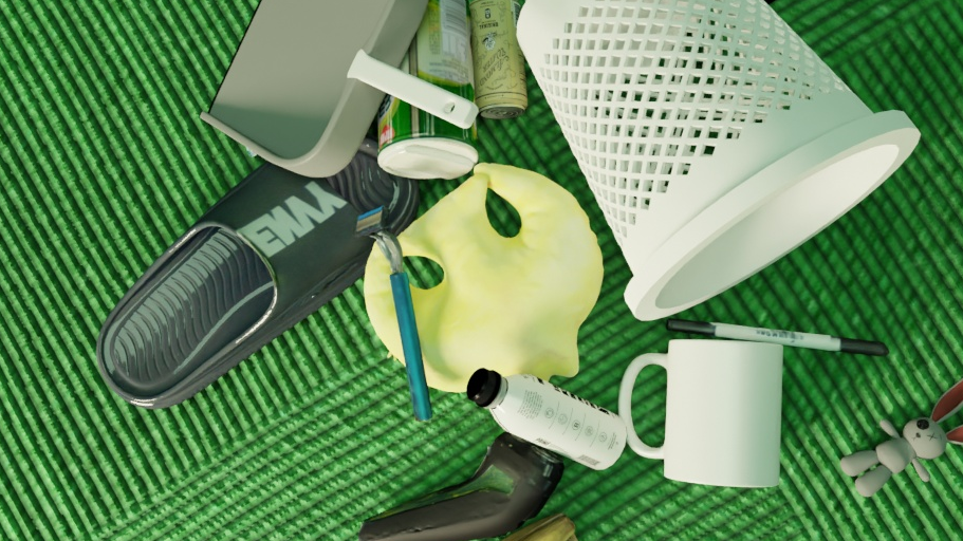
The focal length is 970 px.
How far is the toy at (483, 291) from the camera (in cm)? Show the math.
Edges: (363, 278), (603, 278)
Physical size across the view ~ 16.4 cm
Apparent size = 603 - 363 = 240 px
Depth = focal length * physical size / apparent size = 970 * 16.4 / 240 = 66.3 cm
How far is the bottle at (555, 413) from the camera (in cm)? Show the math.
Edges: (469, 379), (623, 450)
Physical size across the view ~ 11.2 cm
Apparent size = sqrt((623 - 469)**2 + (450 - 379)**2) = 170 px
Depth = focal length * physical size / apparent size = 970 * 11.2 / 170 = 63.9 cm
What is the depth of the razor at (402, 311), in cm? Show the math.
Edges: (368, 211), (432, 416)
Physical size across the view ~ 14.2 cm
Apparent size = sqrt((432 - 368)**2 + (416 - 211)**2) = 215 px
Depth = focal length * physical size / apparent size = 970 * 14.2 / 215 = 64.1 cm
